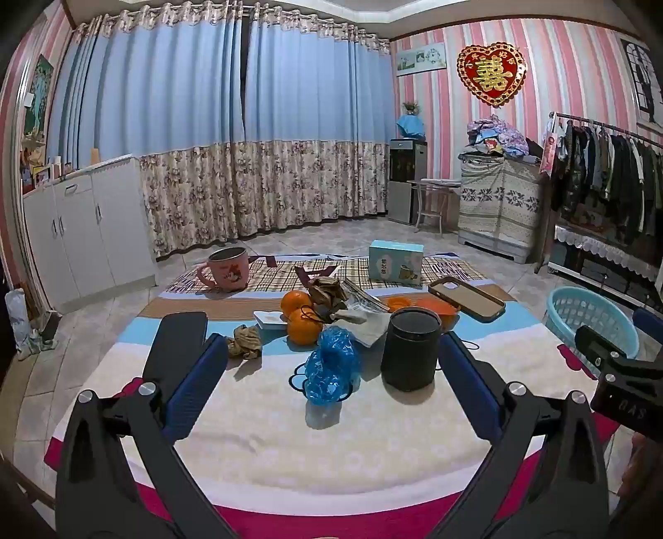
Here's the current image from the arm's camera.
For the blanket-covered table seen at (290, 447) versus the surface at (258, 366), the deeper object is the surface at (258, 366).
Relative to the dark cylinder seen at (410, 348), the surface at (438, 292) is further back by 0.20 m.
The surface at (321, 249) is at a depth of 2.16 m.
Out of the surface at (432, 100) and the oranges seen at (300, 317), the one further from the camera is the surface at (432, 100).
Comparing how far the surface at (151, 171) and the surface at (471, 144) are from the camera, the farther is the surface at (471, 144).
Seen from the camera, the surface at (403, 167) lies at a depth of 2.81 m.
